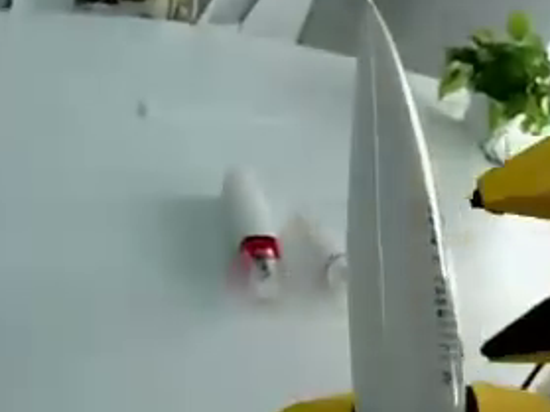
the tube @ (395, 318) to the leafy green potted plant @ (509, 77) straight line - 1.09 metres.
range to the tube @ (395, 318) - 0.09 metres.
far object the surface at (288, 294) vs the surface at (269, 16) - The surface at (269, 16).
the leafy green potted plant @ (509, 77) depth (from camera) - 0.94 metres.
Distance (the surface at (69, 198), the surface at (288, 294)) - 0.25 metres.
farther of the surface at (280, 158) and the surface at (221, 357) - The surface at (280, 158).
deeper of the surface at (69, 198) and the surface at (91, 46) - The surface at (91, 46).
the surface at (426, 30) distance from lens - 2.80 metres.
